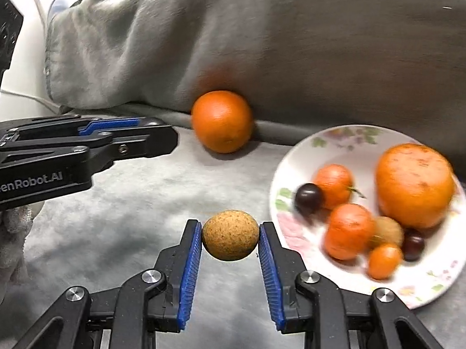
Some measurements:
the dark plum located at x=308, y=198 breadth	0.023 metres.
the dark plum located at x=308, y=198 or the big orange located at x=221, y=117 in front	The dark plum.
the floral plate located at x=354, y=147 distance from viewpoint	0.225 metres.
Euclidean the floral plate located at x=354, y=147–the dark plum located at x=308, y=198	0.091 metres.
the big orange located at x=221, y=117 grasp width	0.065 metres.
